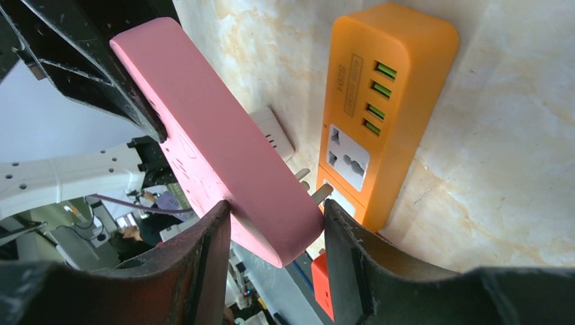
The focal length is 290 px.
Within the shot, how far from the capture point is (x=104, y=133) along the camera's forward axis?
754 millimetres

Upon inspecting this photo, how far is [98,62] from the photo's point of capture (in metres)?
0.136

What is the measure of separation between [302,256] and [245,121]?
0.333m

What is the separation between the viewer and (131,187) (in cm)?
47.6

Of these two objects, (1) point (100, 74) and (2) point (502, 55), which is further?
(1) point (100, 74)

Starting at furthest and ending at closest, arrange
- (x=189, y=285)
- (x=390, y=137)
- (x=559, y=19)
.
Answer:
(x=390, y=137) > (x=559, y=19) > (x=189, y=285)

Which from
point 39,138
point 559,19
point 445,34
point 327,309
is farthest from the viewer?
point 39,138

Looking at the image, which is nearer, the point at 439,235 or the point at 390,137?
the point at 390,137

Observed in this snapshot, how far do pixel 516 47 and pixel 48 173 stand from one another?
1.623 feet

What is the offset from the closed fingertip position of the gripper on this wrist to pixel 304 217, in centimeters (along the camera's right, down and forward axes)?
(1.1, 0.3, -1.6)

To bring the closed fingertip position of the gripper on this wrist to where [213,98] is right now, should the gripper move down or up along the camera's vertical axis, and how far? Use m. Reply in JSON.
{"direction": "up", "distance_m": 0.050}

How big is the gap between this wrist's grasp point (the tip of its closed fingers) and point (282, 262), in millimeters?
30

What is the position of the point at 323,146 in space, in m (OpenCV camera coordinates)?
(0.024, -0.012, 0.195)

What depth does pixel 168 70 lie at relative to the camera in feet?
0.430

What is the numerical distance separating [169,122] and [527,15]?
0.149 m

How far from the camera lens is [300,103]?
25.7cm

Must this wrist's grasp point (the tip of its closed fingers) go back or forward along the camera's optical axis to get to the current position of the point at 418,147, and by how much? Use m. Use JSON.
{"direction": "forward", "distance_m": 0.019}

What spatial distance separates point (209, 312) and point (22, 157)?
2.693 feet

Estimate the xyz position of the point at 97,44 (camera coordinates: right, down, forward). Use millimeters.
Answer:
(-89, -56, 135)

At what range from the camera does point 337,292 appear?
0.106m

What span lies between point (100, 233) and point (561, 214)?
1063 millimetres

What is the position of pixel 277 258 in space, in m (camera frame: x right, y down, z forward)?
(-0.004, 0.042, 0.130)

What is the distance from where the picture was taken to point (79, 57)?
0.511 ft

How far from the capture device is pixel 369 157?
15.9cm

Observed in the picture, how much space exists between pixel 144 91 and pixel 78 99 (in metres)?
0.061

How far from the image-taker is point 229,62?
35.2 cm
